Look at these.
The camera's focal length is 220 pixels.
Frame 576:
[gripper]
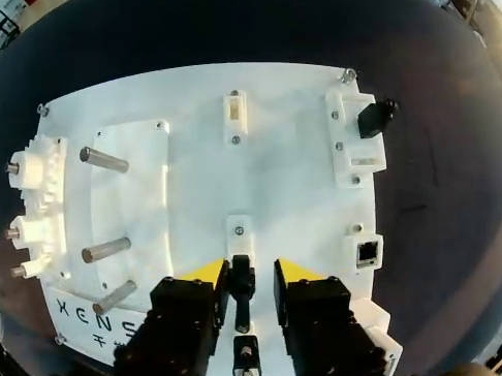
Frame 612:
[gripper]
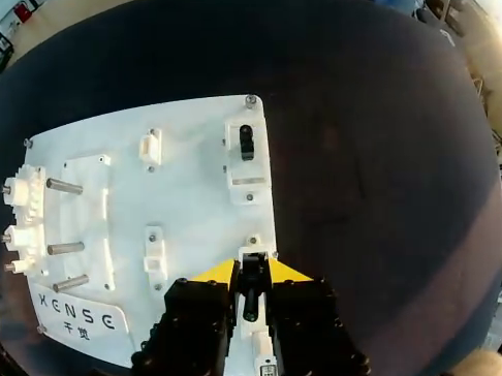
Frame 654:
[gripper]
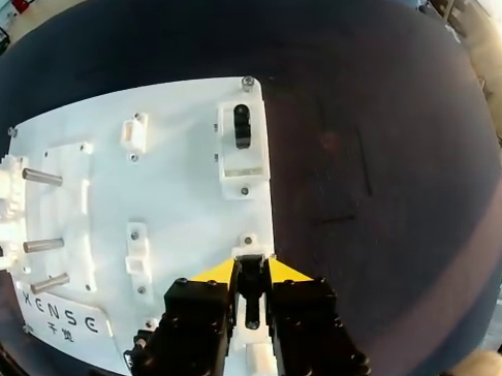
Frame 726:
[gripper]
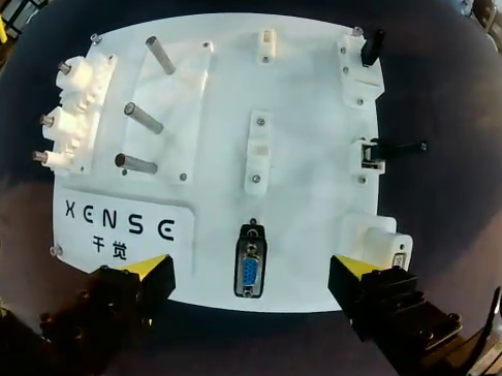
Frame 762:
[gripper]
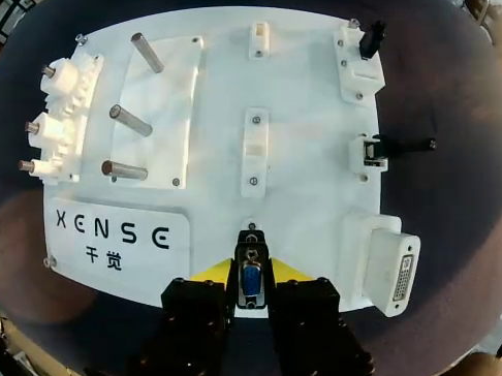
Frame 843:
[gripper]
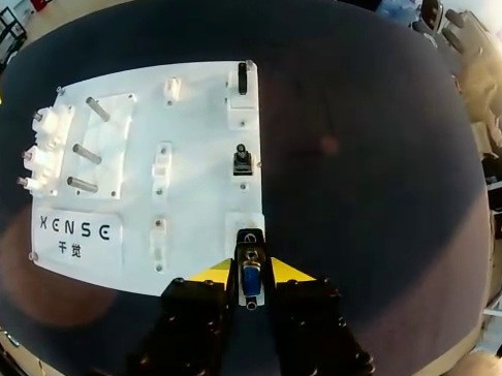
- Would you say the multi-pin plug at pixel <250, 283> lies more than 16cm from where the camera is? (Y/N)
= N.
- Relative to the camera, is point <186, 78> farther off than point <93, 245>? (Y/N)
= Y.
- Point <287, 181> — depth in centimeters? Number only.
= 20.7
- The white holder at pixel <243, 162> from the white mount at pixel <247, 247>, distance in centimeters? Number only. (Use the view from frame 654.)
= 5.3
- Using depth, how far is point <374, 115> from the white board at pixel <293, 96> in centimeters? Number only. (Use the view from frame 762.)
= 6.3
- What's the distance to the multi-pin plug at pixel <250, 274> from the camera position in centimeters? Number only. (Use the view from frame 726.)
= 10.6
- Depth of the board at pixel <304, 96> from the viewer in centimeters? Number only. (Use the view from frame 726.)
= 15.1
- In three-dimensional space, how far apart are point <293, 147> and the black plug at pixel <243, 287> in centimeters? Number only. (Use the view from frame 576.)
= 8.8
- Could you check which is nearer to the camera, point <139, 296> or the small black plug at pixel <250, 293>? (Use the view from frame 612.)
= small black plug at pixel <250, 293>
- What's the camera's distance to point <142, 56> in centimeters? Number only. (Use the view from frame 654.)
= 15.6
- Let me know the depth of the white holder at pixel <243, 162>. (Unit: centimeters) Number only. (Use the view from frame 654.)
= 12.5
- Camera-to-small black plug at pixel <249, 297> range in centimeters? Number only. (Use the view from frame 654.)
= 9.5
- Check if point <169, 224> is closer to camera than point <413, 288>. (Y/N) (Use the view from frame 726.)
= N.
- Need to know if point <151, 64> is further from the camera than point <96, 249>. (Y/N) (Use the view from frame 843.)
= Y.
